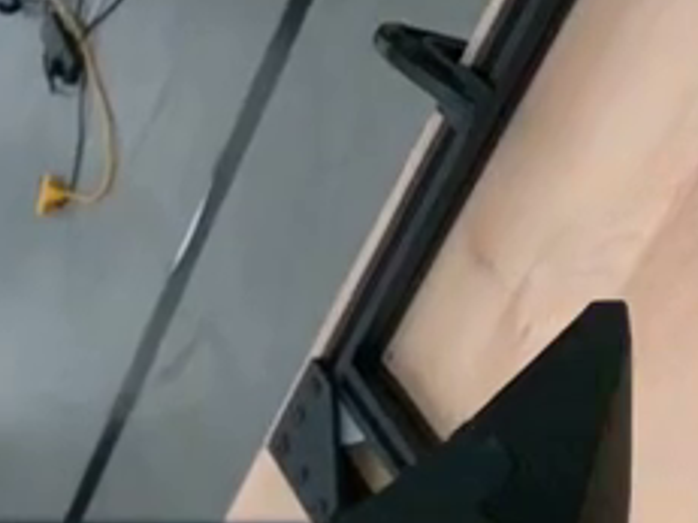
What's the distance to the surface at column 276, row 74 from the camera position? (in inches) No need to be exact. Around 85 in
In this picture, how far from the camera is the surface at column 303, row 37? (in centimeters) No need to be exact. Around 209 cm
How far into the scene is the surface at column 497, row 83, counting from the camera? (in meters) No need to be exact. Around 0.42 m
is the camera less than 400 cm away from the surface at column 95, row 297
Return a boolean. True
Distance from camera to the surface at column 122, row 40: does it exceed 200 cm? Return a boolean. True
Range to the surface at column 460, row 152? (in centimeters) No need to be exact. Around 44 cm
